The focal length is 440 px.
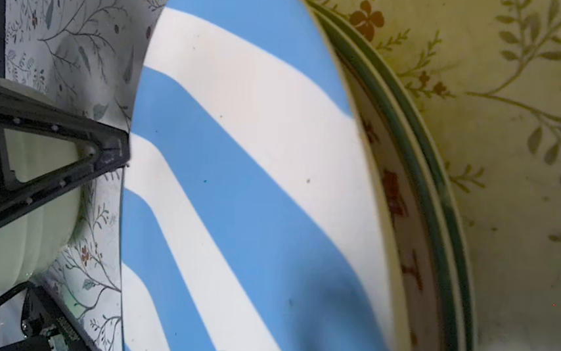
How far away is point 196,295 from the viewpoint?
171 mm

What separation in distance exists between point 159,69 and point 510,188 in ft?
0.488

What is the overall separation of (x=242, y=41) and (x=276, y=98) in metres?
0.028

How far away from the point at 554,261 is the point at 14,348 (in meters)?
0.423

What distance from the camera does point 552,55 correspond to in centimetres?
10.8

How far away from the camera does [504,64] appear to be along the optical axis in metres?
0.118

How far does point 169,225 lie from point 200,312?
0.039m

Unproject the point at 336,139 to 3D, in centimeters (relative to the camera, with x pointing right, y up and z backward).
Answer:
(1.2, 0.8, -9.5)

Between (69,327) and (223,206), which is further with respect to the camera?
(69,327)

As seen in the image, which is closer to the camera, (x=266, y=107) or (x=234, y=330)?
(x=266, y=107)

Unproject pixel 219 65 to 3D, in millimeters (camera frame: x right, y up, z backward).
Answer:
(-20, 35, -150)

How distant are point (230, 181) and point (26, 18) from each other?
1.473ft

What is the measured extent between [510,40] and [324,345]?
0.090 m

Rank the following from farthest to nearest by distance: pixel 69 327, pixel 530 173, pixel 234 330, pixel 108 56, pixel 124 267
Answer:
pixel 69 327
pixel 108 56
pixel 124 267
pixel 234 330
pixel 530 173

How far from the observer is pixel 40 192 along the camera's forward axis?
0.224 m

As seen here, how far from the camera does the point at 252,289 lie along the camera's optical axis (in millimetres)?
135

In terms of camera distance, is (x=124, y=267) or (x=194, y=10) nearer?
(x=194, y=10)

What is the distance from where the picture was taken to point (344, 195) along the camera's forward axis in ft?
0.309

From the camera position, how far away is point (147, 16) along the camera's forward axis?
0.278 meters

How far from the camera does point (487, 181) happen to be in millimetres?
125

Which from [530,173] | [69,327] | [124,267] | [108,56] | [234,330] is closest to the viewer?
[530,173]

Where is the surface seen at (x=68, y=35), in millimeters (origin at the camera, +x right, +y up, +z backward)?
(-180, 114, -389)

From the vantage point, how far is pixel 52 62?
42.3 centimetres
